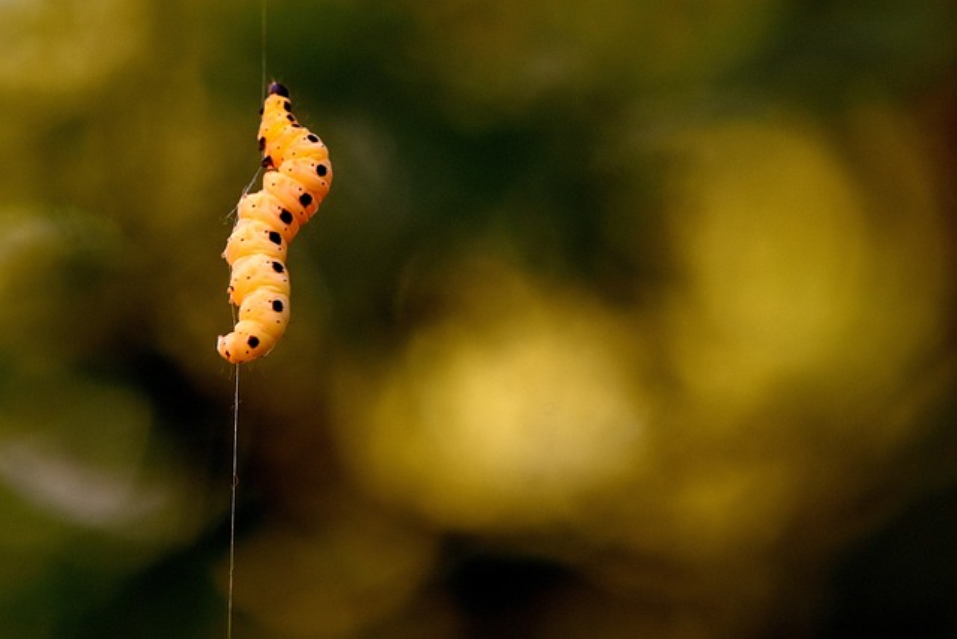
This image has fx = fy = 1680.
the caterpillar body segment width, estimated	0.004 m.
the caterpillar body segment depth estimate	0.098 m.
